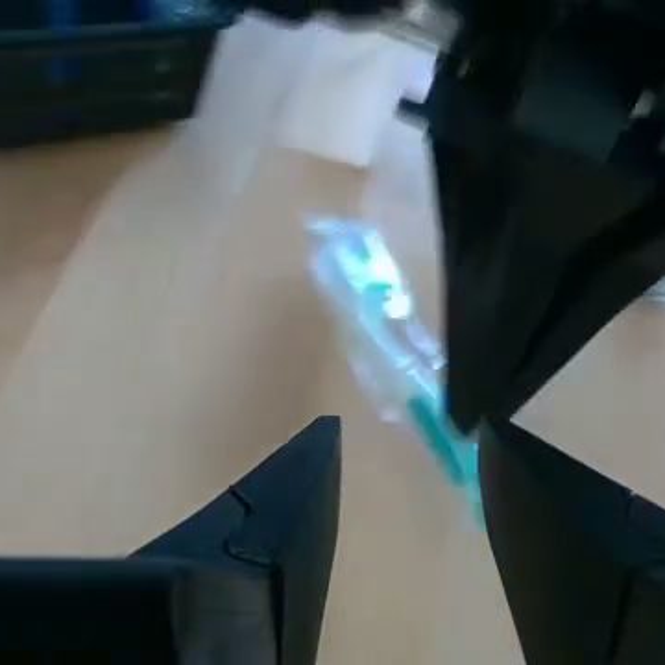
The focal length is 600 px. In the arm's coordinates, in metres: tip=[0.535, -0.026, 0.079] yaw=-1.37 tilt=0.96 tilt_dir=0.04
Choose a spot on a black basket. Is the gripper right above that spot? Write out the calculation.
Black basket: pixel (45, 71)
Spot straight below the gripper: (331, 546)
Gap right in the image ≈ -0.107 m
Gap up in the image ≈ 0.140 m
Image right, in the arm's axes = (cos(yaw), sin(yaw)) = (cos(-1.37), sin(-1.37)) = (0.199, -0.980)
Image up, in the arm's axes = (-sin(yaw), cos(yaw)) = (0.980, 0.199)
Move = gap right · image right + gap up · image up = -0.107 · (0.199, -0.980) + 0.140 · (0.980, 0.199) = (0.116, 0.133) m
Goal = tip + move = (0.535, -0.026) + (0.116, 0.133) = (0.651, 0.107) m
Length of the move = √(0.116² + 0.133²) = 0.176 m
Lined up (within 0.02 m)? 0.176 ≥ 0.02, so no
